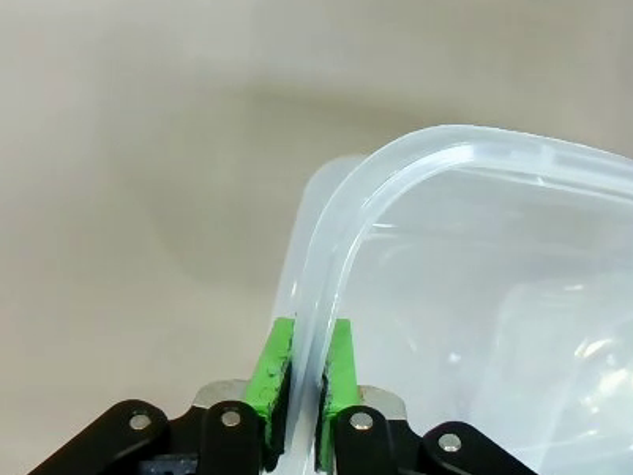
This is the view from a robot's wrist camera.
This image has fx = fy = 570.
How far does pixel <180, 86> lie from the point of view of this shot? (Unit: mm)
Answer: 288
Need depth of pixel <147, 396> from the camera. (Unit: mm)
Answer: 334
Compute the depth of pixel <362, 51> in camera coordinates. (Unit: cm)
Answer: 31.3
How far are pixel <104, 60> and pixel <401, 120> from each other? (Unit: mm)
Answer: 172
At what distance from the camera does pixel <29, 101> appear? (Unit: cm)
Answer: 26.5
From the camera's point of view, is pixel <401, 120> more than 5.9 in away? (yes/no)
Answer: yes
